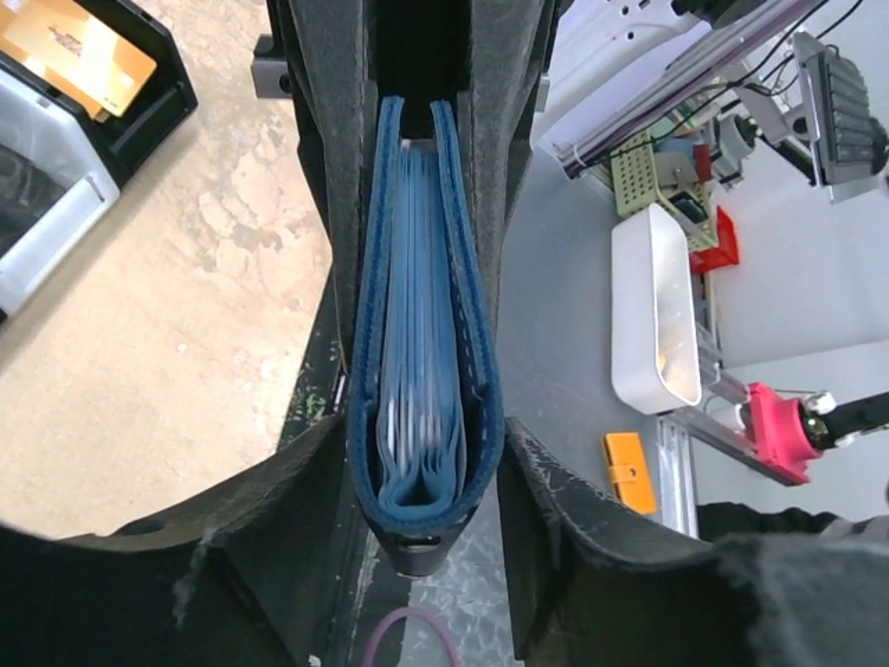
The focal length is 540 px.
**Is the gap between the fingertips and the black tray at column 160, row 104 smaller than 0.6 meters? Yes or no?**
yes

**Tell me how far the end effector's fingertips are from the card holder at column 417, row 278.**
Looks like 6.6 centimeters.

